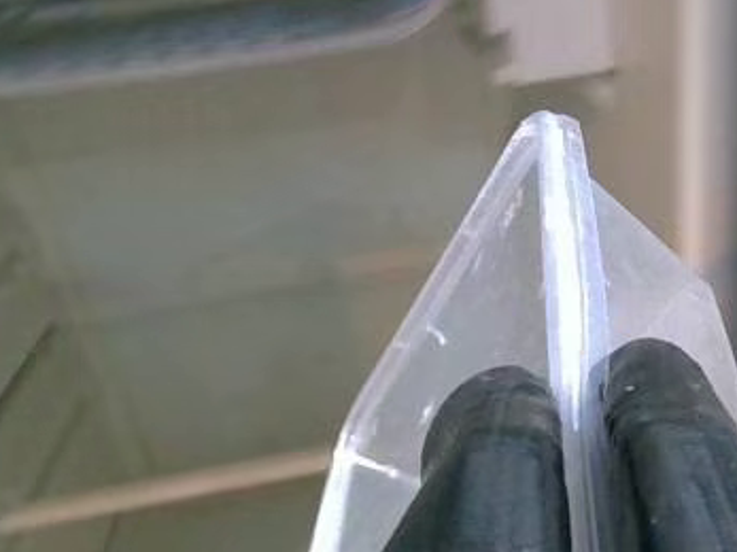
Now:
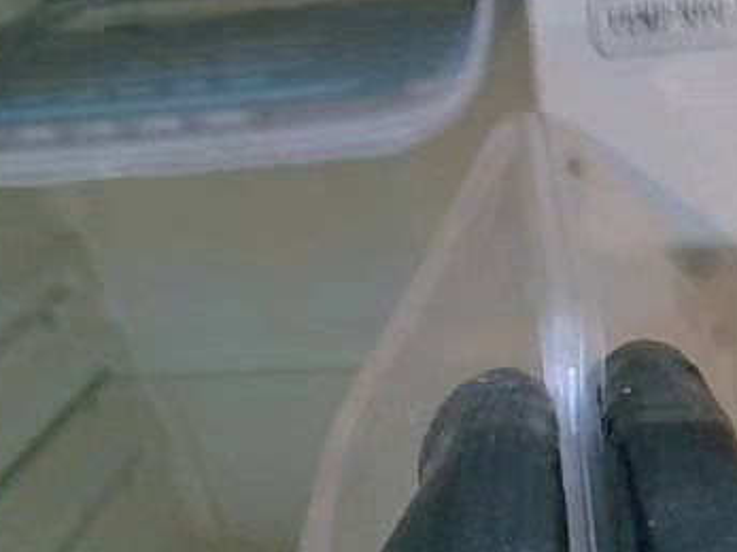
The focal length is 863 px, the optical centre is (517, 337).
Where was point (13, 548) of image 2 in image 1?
[17, 458]
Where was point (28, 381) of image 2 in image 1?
[5, 323]
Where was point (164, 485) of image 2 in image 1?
[108, 422]
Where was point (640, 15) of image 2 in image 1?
out of view
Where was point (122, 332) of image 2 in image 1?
[61, 290]
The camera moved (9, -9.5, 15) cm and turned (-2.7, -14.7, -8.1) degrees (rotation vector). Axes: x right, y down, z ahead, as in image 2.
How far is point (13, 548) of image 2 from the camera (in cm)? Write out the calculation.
In image 1: (17, 458)
Lens distortion: small
Without the rotation = (17, 458) rotated by (2.7, 14.7, 8.1) degrees = (272, 357)
Parallax in x = 272 - 13 = 259 px
Pixels from centre = 272 - 517 = -245 px
Depth = (focal length × move right - pixels from centre × move ahead) / parallax = (863 × 9 - (-245) × 15) / 259 = (7767 - (-3675)) / 259 = 11442 / 259 = 44.2 cm
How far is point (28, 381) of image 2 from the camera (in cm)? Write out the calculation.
In image 1: (5, 323)
Lens distortion: small
Without the rotation = (5, 323) rotated by (2.7, 14.7, 8.1) degrees = (277, 236)
Parallax in x = 277 - 28 = 249 px
Pixels from centre = 277 - 517 = -240 px
Depth = (focal length × move right - pixels from centre × move ahead) / parallax = (863 × 9 - (-240) × 15) / 249 = (7767 - (-3600)) / 249 = 11367 / 249 = 45.7 cm
